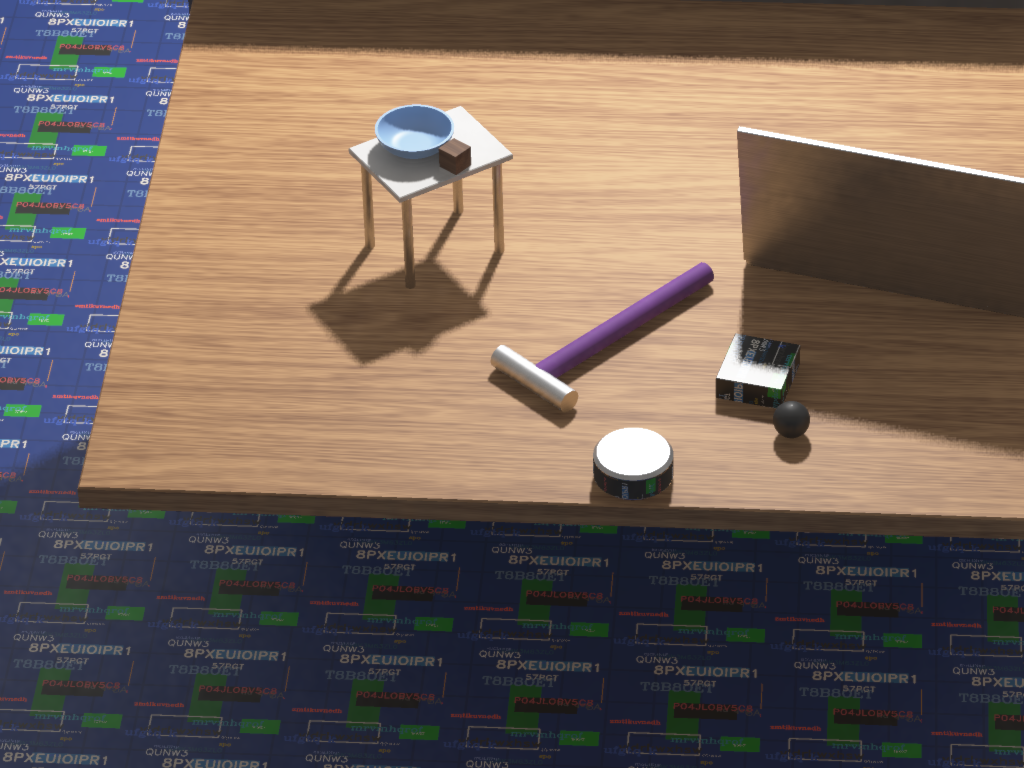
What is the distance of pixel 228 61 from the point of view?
5.188 m

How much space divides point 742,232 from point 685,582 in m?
0.696

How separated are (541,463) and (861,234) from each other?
460 millimetres

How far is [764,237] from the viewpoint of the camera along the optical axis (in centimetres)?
481.2

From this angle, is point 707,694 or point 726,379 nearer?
point 726,379

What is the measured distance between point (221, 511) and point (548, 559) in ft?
2.954

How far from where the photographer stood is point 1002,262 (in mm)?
4716

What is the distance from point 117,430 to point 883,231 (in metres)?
0.865

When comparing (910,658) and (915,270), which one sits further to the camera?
(910,658)

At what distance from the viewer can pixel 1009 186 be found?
4624mm

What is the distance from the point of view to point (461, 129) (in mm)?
4838

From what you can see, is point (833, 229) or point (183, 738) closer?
point (833, 229)

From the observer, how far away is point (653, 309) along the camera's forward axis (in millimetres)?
4768

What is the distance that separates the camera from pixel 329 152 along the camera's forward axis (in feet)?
16.537

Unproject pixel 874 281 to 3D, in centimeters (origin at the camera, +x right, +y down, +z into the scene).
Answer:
(40.3, -11.4, 480.7)

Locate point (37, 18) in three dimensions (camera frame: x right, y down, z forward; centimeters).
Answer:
(-69.9, -53.8, 636.6)

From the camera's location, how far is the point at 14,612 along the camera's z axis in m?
5.360
